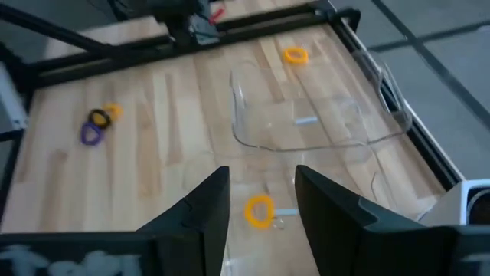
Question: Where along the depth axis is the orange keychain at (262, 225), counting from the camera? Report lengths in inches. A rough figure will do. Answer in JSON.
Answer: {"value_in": 15}

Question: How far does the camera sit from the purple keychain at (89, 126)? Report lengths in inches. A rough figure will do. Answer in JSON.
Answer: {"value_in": 20}

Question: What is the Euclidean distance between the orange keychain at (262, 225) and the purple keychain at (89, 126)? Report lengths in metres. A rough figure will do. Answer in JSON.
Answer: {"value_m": 0.40}

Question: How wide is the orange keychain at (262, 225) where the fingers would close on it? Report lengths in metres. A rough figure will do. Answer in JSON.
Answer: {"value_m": 0.05}

